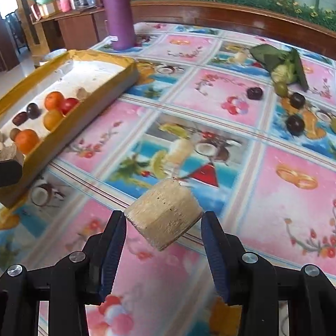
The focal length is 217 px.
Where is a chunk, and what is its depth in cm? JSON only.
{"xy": [164, 219], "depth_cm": 11.7}
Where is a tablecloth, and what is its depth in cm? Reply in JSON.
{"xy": [296, 207], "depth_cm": 18.4}
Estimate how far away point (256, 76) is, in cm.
34.9
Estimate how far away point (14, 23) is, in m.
2.899
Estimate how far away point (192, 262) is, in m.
0.164
